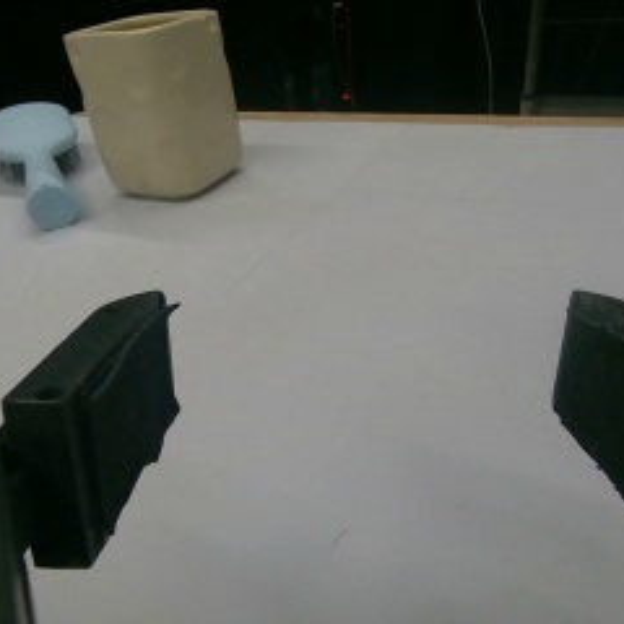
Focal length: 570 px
Q1. Find the true width of the brush handle at 53,204. [mm] Number only.
A1. 26

